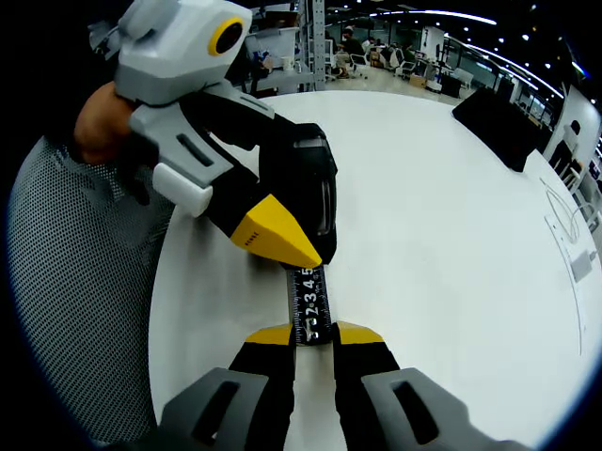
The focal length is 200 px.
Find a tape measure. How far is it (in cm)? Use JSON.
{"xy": [310, 310], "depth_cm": 12.0}
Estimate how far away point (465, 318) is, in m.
0.116
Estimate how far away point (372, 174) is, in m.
0.213
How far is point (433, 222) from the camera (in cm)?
17.2
